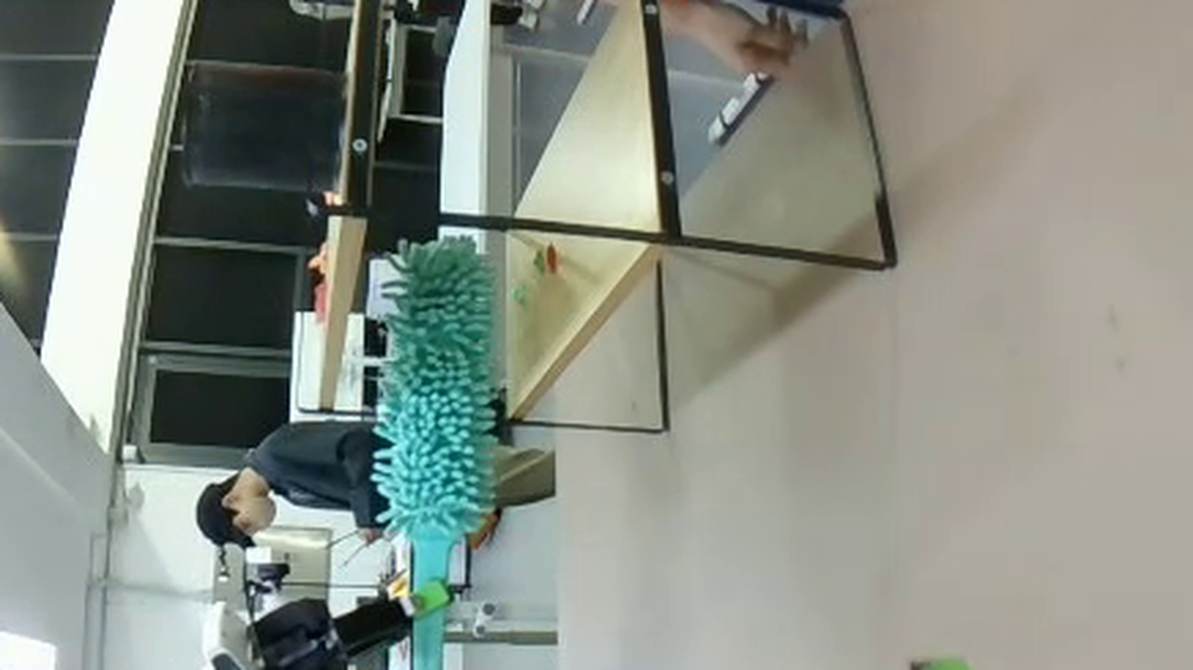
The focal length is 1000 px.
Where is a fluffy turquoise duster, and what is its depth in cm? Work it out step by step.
Location: (433, 400)
Edges: (381, 388), (493, 388)
Apparent size = 493 - 381 = 112 px
Real size ~ 9.7 cm
Depth = focal length * real size / apparent size = 1000 * 9.7 / 112 = 86.6 cm
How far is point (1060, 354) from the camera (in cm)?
42.5
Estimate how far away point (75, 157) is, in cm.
498.9
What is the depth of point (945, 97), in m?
0.514
